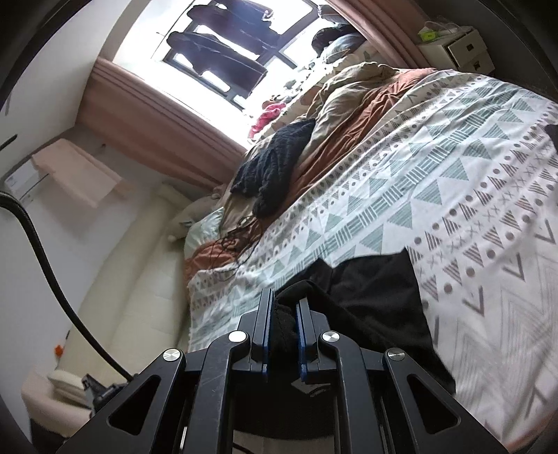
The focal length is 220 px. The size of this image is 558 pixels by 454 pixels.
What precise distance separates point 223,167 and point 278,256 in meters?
1.164

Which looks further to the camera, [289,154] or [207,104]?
[207,104]

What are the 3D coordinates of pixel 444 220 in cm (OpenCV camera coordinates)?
(29.6, -3.6, 30.8)

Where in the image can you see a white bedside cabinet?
[464,45]

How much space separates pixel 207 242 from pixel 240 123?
144.7 centimetres

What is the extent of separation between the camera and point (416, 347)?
0.216 m

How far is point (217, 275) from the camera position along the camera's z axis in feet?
3.324

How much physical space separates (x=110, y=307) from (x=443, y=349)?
1439 mm

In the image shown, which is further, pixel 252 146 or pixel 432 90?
pixel 252 146

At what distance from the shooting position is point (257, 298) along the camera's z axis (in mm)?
709

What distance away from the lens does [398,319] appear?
10.46 inches

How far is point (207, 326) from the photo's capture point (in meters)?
0.892

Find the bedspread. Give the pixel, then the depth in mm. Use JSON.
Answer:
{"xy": [435, 182], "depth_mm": 361}

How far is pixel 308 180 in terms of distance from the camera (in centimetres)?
83.7

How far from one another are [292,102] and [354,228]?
4.244ft

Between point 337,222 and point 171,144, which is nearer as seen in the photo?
point 337,222

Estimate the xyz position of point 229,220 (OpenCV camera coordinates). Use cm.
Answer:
(-30.8, -11.2, 124.4)

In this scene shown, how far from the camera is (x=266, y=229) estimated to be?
3.062 ft

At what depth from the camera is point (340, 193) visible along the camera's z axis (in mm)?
643
